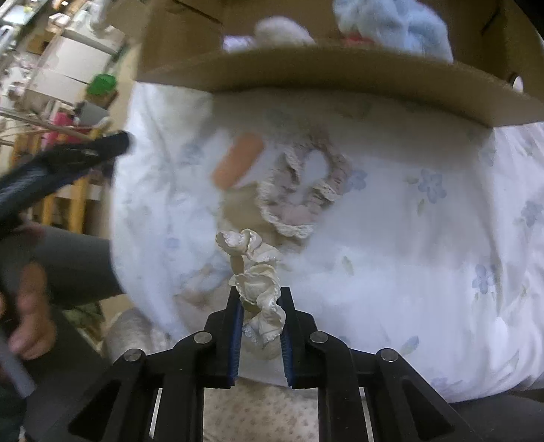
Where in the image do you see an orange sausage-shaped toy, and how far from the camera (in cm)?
(238, 160), 18.7 cm

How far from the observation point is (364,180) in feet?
0.495

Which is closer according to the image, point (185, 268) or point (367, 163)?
point (367, 163)

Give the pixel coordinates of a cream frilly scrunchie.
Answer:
[258,272]

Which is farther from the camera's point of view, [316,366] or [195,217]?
[195,217]

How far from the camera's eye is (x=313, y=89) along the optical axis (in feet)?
0.555

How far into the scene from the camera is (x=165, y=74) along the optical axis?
0.132 meters

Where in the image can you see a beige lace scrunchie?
(300, 186)

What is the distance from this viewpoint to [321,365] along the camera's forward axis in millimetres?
66

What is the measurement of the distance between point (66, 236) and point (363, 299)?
0.421 metres

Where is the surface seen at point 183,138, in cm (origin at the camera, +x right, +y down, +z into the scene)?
(-9.2, -8.9, 21.9)

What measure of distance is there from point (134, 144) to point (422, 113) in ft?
1.073

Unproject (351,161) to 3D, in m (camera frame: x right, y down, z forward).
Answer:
(0.057, -0.043, 0.155)

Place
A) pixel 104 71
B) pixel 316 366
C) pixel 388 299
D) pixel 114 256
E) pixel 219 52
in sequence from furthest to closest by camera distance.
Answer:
pixel 104 71 → pixel 114 256 → pixel 388 299 → pixel 219 52 → pixel 316 366

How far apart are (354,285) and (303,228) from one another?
0.171ft

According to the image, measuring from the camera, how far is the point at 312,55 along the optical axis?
97 mm

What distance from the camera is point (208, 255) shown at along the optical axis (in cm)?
18.8

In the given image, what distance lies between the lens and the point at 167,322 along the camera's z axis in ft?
0.686

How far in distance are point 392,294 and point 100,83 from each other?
2270 millimetres

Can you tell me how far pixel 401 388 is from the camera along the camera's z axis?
4.6 centimetres
